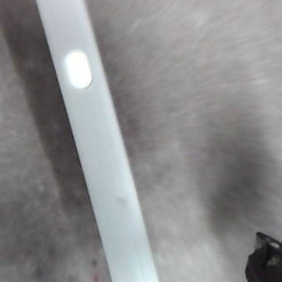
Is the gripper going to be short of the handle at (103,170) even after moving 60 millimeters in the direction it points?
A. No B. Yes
A
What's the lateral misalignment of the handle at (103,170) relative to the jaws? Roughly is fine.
9 millimeters to the left
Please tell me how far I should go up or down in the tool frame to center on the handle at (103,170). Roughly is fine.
15 millimeters up
